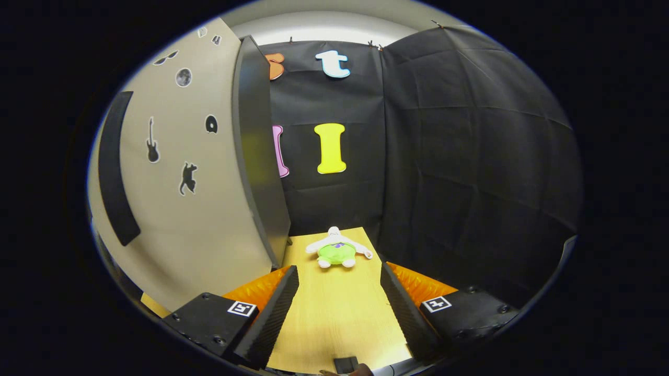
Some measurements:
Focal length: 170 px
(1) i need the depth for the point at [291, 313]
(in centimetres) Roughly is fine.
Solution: 37 centimetres
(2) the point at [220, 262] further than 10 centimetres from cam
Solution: yes
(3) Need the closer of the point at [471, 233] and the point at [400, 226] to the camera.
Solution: the point at [471, 233]
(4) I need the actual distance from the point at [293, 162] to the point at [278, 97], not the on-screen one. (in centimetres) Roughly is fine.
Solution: 42 centimetres
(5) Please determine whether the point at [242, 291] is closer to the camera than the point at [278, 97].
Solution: yes
